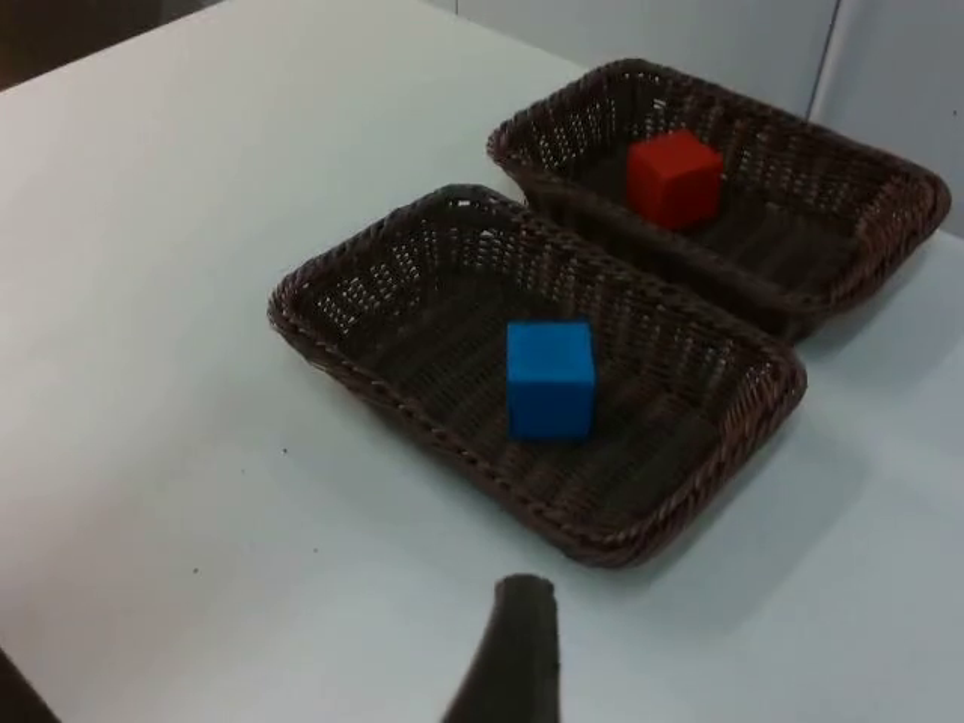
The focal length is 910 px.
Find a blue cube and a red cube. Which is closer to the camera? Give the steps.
Blue cube: at (550, 369), depth ≈ 51.9 cm
Red cube: at (674, 173), depth ≈ 64.5 cm
Compare the depths: 51.9 < 64.5
Closer to the camera: blue cube
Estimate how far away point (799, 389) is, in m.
0.505
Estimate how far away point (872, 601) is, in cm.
48.6
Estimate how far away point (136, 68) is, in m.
0.902
